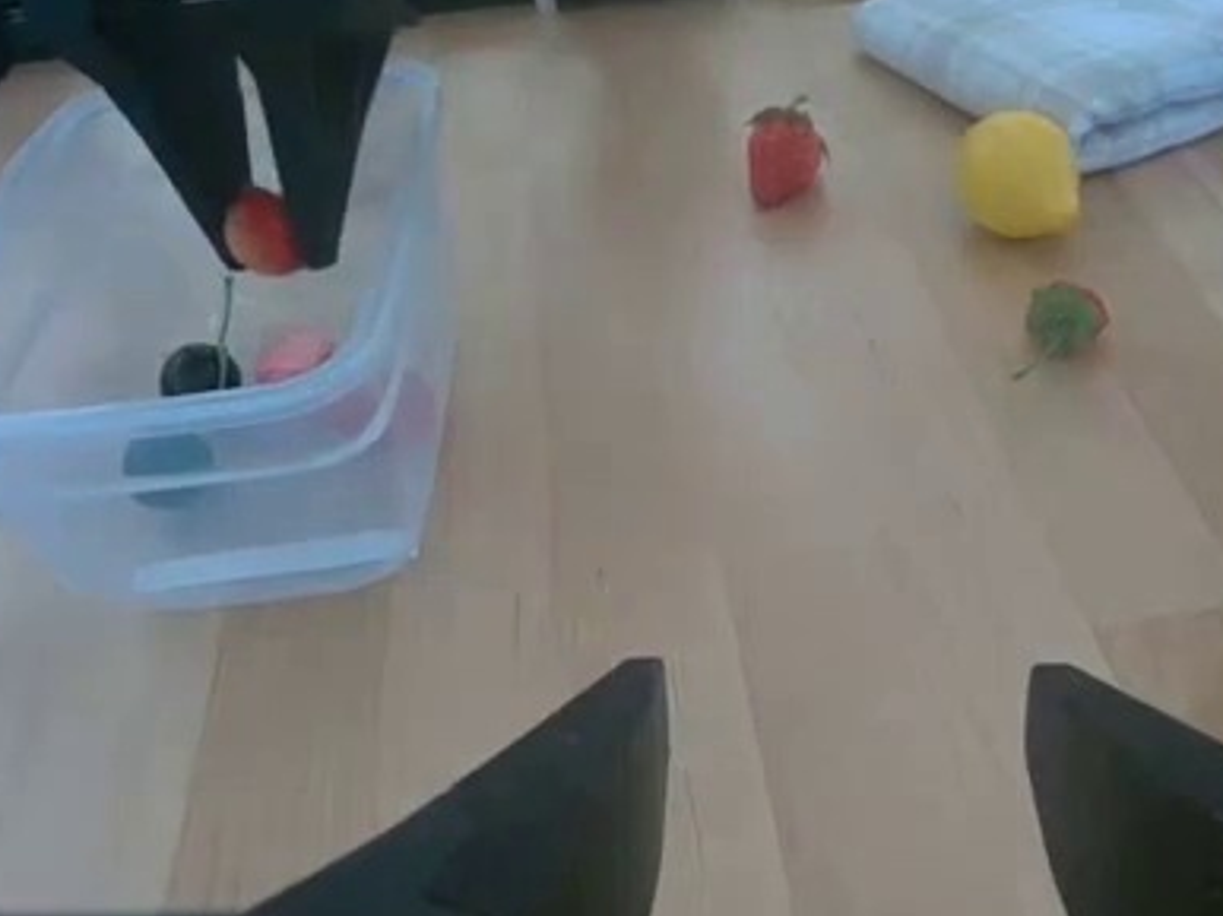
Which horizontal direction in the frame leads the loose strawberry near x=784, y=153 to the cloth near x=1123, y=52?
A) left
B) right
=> B
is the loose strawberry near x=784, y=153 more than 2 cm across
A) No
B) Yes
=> B
